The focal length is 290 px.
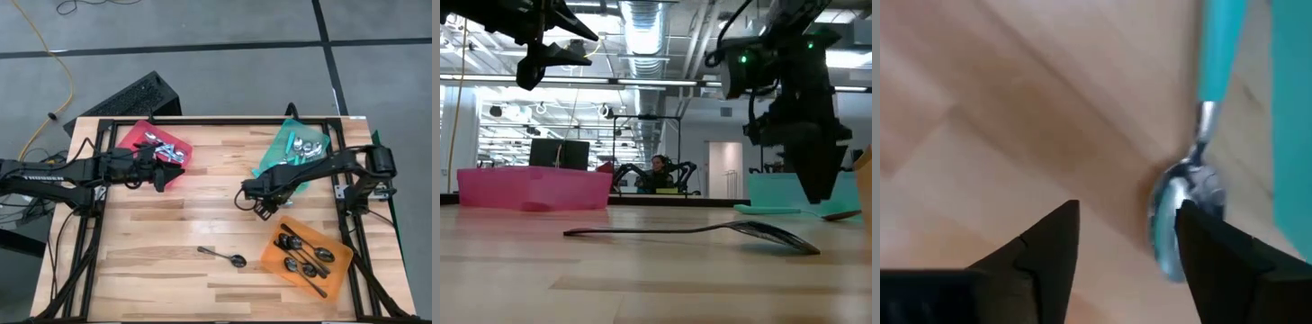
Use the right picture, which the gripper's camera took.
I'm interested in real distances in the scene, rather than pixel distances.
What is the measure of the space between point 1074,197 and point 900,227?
78 mm

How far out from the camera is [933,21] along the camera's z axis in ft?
0.33

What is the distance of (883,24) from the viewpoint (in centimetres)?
10.0

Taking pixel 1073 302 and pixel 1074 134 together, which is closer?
pixel 1074 134

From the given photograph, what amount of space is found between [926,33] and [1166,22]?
0.09 m

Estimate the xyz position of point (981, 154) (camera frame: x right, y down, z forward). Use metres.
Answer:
(-0.047, -0.003, 0.122)

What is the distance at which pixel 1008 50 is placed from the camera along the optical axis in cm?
10.9

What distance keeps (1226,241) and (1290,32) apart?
9.8 cm

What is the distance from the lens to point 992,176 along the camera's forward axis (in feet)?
0.41

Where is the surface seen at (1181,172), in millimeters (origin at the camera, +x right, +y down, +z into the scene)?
(39, 5, 133)

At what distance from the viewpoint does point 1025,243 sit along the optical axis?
7.1cm

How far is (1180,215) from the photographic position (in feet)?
0.32

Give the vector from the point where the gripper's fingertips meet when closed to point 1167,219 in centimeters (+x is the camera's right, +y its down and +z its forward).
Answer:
(2.2, 0.8, 2.8)

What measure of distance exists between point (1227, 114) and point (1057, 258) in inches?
3.97

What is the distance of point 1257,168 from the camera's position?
14.4cm

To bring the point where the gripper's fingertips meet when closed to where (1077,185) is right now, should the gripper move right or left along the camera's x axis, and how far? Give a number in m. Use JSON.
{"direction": "left", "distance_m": 0.021}

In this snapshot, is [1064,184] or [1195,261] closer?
[1195,261]

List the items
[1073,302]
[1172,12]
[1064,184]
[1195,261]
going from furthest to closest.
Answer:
1. [1073,302]
2. [1064,184]
3. [1172,12]
4. [1195,261]

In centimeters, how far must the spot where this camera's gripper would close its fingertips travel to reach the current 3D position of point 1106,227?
3.9

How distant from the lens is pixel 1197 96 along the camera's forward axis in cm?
12.4

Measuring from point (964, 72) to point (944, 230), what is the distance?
7.2cm

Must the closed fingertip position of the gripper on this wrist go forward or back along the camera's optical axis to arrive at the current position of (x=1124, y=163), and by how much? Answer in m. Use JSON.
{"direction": "forward", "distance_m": 0.024}

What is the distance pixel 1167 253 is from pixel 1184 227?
55 millimetres

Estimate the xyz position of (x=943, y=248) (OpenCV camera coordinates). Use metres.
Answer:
(-0.072, 0.041, 0.136)

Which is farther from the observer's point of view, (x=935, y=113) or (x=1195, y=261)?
(x=935, y=113)

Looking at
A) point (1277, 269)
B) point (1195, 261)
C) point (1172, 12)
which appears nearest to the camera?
point (1277, 269)

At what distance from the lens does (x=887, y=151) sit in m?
0.12
